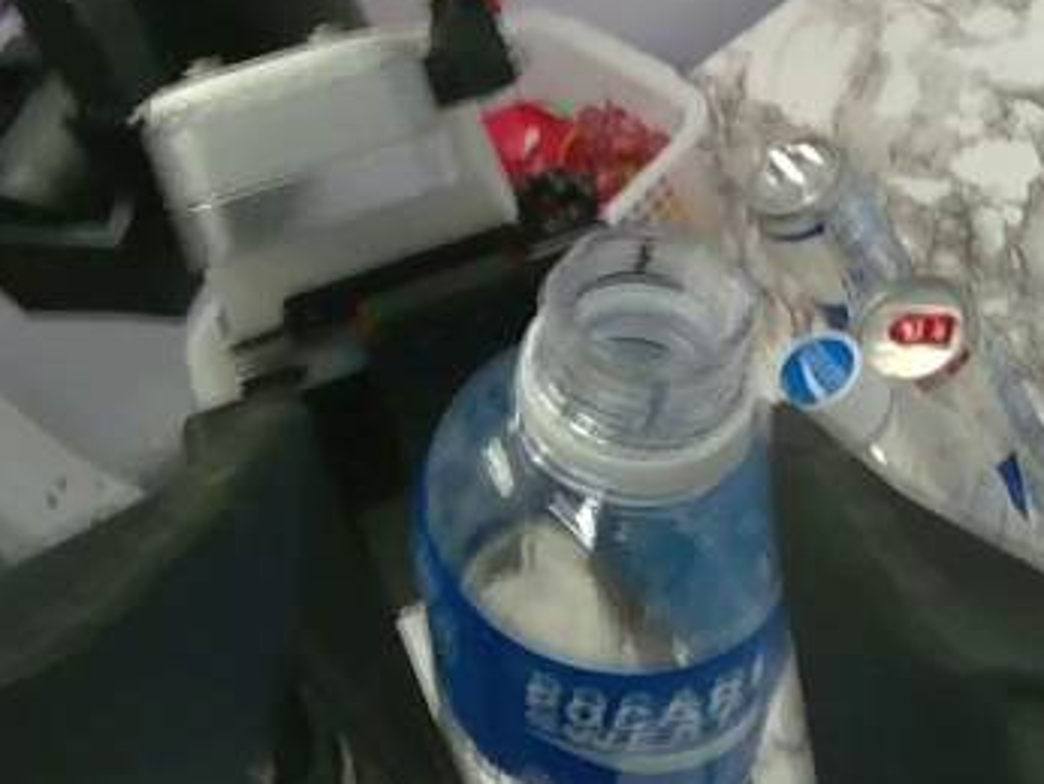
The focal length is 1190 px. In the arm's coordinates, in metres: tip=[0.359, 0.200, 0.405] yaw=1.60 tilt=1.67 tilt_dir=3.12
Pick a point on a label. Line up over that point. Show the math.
Label: pixel (550, 722)
Spot straight below the gripper: (632, 538)
Error right in the picture ≈ -0.025 m
Error up in the picture ≈ -0.012 m
Picture right, in the arm's axes = (cos(yaw), sin(yaw)) = (cos(1.60), sin(1.60)) = (-0.029, 1.000)
Picture up, in the arm's axes = (-sin(yaw), cos(yaw)) = (-1.000, -0.029)
Move = error right * picture right + error up * picture up = -0.025 * (-0.029, 1.000) + (-0.012) * (-1.000, -0.029) = (0.013, -0.025) m
Goal = tip + move = (0.359, 0.200) + (0.013, -0.025) = (0.372, 0.175) m
Length of the move = sqrt(0.013^2 + (-0.025)^2) = 0.028 m
Lined up before moving (within 0.02 m)? 0.028 >= 0.02, so no
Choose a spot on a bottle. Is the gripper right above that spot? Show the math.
Bottle: pixel (879, 417)
Spot straight below the gripper: (632, 538)
Error right in the picture ≈ 0.006 m
Error up in the picture ≈ 0.137 m
Picture right, in the arm's axes = (cos(yaw), sin(yaw)) = (cos(1.60), sin(1.60)) = (-0.029, 1.000)
Picture up, in the arm's axes = (-sin(yaw), cos(yaw)) = (-1.000, -0.029)
Move = error right * picture right + error up * picture up = 0.006 * (-0.029, 1.000) + 0.137 * (-1.000, -0.029) = (-0.137, 0.002) m
Goal = tip + move = (0.359, 0.200) + (-0.137, 0.002) = (0.222, 0.202) m
Length of the move = sqrt((-0.137)^2 + 0.002^2) = 0.137 m
Lined up (within 0.02 m)? 0.137 >= 0.02, so no
